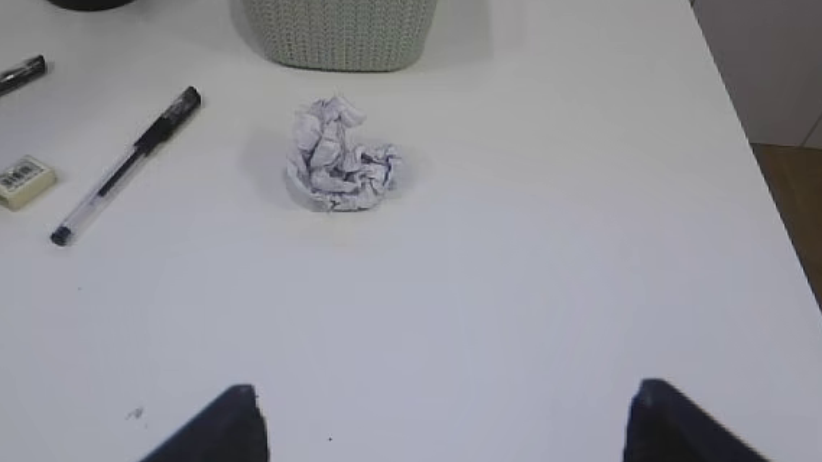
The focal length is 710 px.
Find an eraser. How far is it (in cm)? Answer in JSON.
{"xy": [19, 184], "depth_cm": 41.9}
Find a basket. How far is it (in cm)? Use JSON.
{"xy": [330, 0], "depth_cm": 47.8}
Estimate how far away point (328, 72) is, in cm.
53.8
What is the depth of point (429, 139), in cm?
50.3
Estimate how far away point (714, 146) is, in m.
0.532
